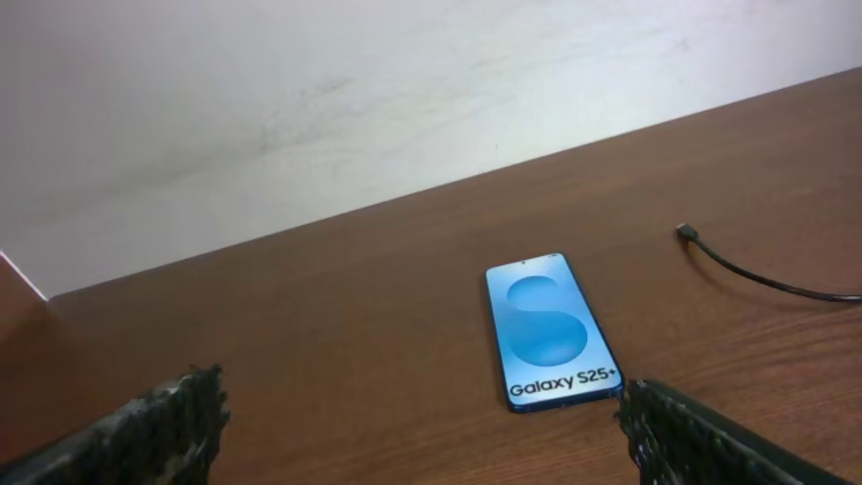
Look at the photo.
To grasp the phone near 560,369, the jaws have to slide right.
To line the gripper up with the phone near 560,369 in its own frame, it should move 3.4 in right and 5.2 in down.
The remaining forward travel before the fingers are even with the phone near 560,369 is 6.1 in.
